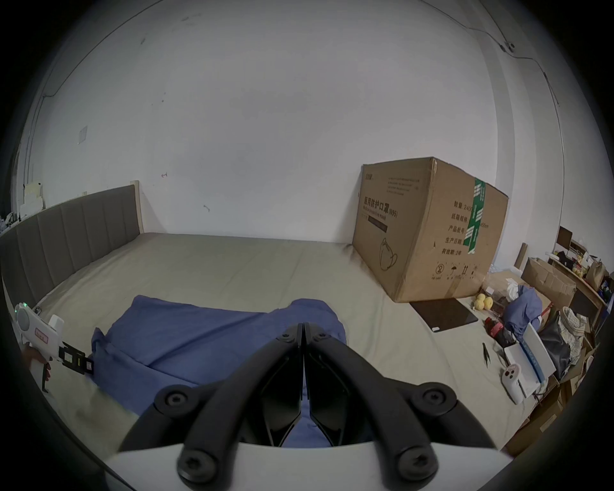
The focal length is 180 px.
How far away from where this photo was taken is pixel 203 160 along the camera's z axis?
2.953 ft

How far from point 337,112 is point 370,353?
112.3 centimetres

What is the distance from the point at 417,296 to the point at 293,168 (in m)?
0.874

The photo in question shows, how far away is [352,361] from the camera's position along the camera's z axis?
65 millimetres

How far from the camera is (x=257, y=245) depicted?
960 mm

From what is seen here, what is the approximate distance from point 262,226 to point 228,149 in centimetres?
51.0

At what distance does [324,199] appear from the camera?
103.5 cm

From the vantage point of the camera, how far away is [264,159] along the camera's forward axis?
0.932 metres

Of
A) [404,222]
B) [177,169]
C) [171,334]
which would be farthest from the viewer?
[177,169]

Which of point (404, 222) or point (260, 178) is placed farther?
point (260, 178)

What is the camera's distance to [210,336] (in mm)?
364

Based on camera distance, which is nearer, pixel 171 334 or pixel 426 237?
pixel 171 334

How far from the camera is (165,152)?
84.5cm

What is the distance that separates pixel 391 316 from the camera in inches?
19.91

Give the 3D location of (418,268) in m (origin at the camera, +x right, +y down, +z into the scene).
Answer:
(0.371, 0.077, 0.533)

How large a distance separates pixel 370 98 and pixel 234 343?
4.286 feet

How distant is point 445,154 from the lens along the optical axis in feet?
3.011

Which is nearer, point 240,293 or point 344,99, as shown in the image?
point 240,293

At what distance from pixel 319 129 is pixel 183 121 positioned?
33.80 inches

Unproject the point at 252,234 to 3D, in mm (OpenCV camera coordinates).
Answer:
(-338, -71, 1083)

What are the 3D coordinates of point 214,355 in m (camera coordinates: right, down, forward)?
(-0.207, 0.243, 0.323)

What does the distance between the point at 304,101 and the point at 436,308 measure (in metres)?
1.189

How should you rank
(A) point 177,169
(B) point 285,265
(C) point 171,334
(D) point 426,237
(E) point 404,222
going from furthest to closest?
(A) point 177,169
(B) point 285,265
(E) point 404,222
(D) point 426,237
(C) point 171,334
